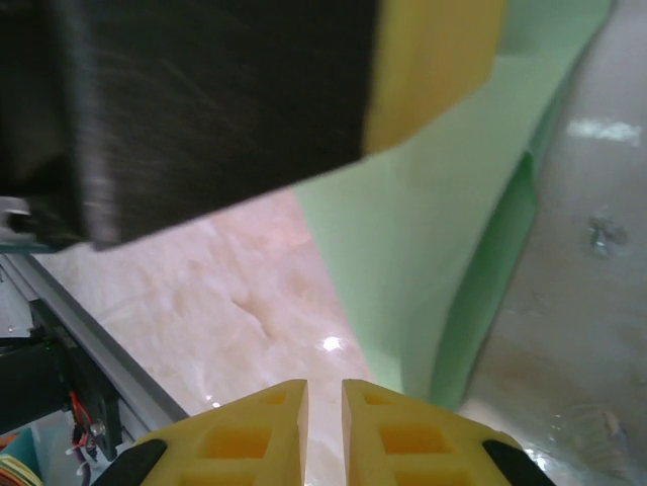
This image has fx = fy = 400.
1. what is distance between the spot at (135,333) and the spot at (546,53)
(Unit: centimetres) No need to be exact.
25 centimetres.
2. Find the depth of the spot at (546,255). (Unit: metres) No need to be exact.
0.08 metres.
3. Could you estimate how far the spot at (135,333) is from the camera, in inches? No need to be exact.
10 inches.
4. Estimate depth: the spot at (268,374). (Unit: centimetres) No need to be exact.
15 centimetres.
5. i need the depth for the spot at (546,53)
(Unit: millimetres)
73 millimetres.
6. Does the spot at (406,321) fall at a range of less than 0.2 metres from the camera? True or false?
True.
